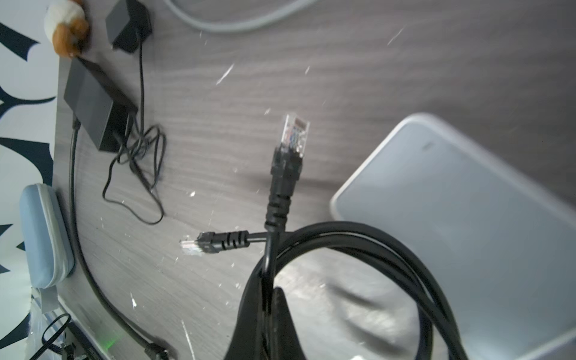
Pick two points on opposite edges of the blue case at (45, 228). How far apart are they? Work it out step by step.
Physical span ≈ 17.6 cm
Endpoints: (37, 184), (55, 284)
Span in pixels = √((55 - 37)² + (284 - 184)²) = 102 px
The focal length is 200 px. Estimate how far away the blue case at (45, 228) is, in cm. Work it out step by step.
Depth = focal length · physical span / span in pixels = 200 · 17.6 / 102 = 34.5 cm
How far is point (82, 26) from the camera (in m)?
0.313
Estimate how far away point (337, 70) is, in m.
0.144
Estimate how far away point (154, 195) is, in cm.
24.5
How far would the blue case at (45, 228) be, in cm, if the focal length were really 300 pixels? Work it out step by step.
Depth = focal length · physical span / span in pixels = 300 · 17.6 / 102 = 51.8 cm
